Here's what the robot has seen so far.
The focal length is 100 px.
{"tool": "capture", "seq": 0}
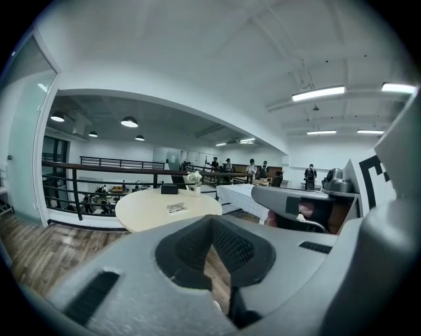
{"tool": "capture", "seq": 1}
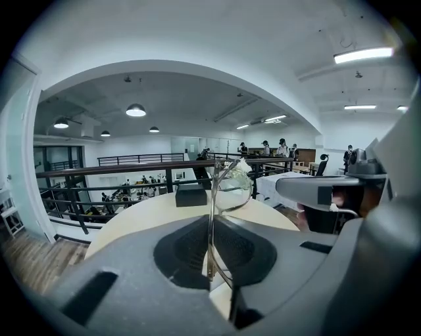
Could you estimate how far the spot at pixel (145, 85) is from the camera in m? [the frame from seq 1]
Around 2.17m
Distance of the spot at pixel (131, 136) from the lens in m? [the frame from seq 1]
Around 4.16m
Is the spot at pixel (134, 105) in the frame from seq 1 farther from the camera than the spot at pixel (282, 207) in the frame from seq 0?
Yes
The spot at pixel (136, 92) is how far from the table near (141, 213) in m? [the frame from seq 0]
Around 1.51m
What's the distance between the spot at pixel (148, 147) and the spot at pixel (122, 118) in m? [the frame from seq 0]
Around 2.10m
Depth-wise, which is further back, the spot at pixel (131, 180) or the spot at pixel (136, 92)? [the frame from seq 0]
The spot at pixel (131, 180)
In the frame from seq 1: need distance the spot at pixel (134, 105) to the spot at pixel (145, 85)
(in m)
Around 1.30m
